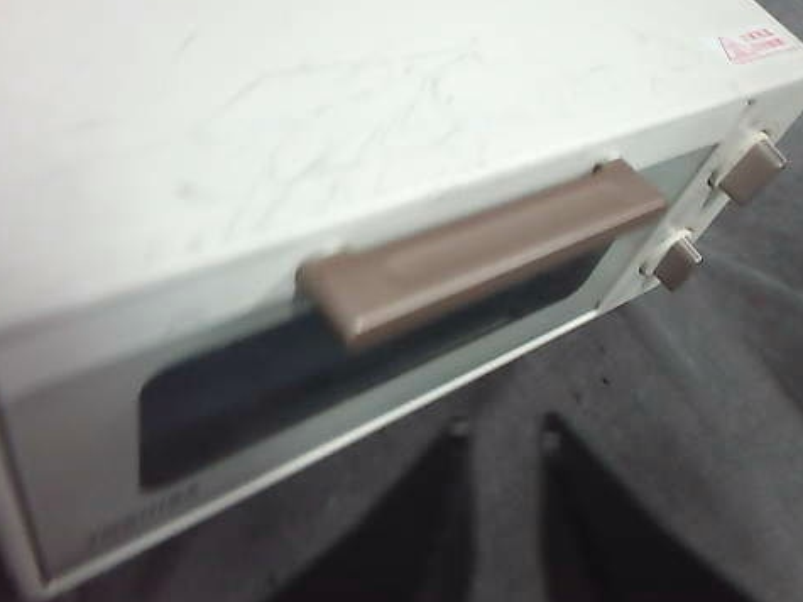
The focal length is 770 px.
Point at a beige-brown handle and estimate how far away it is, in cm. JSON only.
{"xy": [377, 295], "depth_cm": 21.1}
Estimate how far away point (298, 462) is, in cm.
34.2
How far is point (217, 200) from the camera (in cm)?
19.7
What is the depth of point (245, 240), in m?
0.193
